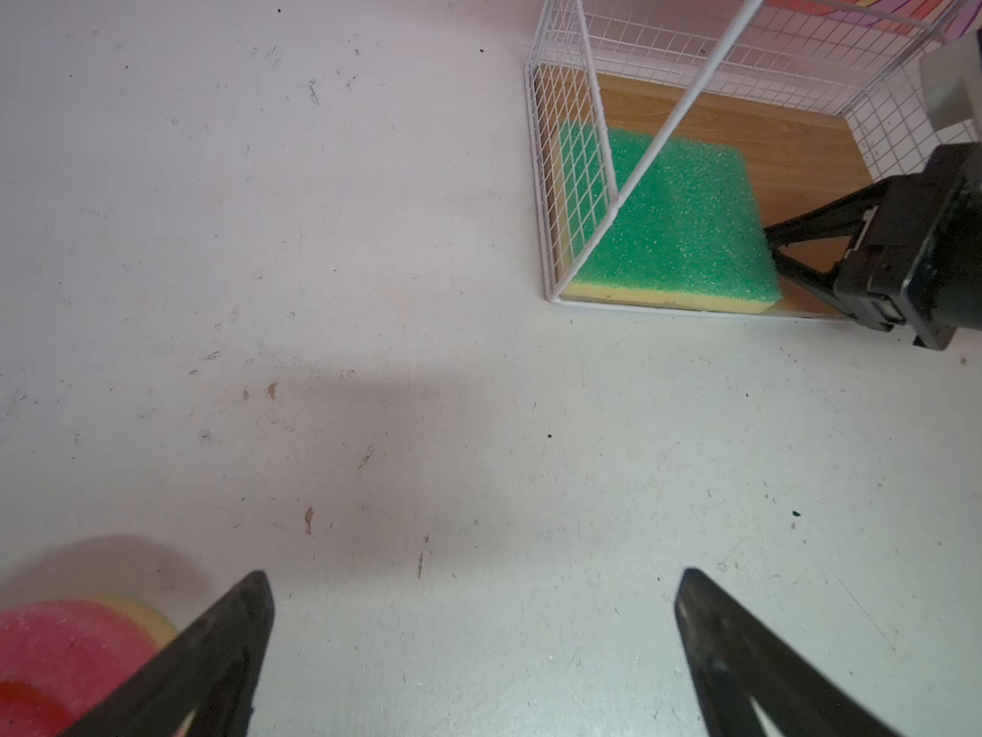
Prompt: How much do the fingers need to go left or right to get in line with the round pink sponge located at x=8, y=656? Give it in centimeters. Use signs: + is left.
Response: 14.8

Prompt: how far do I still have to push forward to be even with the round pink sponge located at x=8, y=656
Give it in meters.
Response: 0.015

